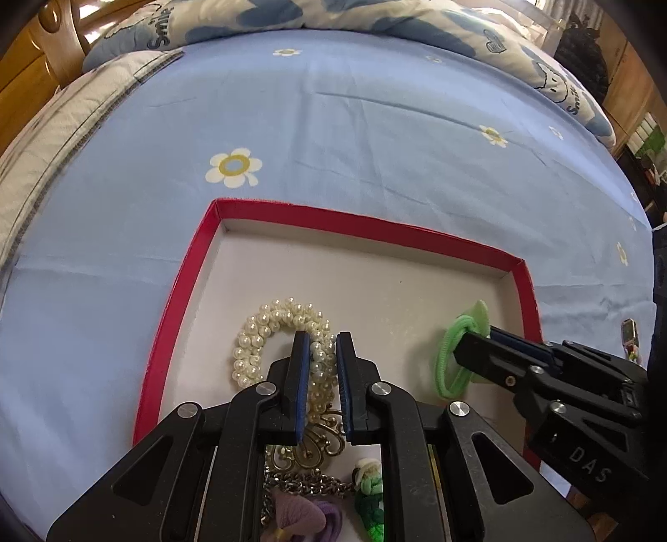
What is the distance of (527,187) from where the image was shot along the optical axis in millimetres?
212

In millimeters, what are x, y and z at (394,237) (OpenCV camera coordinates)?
(43, -22, 149)

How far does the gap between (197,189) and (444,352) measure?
199 mm

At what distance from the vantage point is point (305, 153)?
196 millimetres

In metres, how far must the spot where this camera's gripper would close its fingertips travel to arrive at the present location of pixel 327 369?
0.017

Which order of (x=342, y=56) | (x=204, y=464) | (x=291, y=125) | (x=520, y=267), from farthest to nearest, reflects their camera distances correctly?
1. (x=342, y=56)
2. (x=291, y=125)
3. (x=520, y=267)
4. (x=204, y=464)

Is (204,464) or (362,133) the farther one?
(362,133)

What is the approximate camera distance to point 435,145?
0.716ft

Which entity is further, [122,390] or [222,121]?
[222,121]

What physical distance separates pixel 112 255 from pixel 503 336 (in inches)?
10.33

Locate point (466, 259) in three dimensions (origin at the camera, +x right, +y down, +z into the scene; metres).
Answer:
(0.096, -0.010, 0.152)

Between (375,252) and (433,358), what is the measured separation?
7.3cm

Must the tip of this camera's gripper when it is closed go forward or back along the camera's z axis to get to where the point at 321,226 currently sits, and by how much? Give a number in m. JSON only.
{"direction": "forward", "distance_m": 0.020}

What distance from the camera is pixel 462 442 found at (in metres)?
0.051

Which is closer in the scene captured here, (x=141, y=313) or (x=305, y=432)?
(x=305, y=432)

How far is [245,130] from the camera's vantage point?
20.7 cm

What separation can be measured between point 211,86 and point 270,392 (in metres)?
0.361

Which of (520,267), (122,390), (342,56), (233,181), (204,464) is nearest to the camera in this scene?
(204,464)

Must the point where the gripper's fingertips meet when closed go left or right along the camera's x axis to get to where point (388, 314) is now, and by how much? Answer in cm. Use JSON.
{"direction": "right", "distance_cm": 3.8}

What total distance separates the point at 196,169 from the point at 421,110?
0.851ft

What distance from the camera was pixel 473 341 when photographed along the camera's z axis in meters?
0.110

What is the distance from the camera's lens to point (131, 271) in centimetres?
14.1

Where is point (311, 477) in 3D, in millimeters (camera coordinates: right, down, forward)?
(-5, 100, 98)

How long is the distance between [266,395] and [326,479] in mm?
70

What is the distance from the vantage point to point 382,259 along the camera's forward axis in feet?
0.516

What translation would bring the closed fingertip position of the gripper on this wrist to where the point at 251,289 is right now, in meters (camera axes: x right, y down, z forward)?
(-0.040, -0.026, 0.013)

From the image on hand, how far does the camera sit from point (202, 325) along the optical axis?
132 millimetres
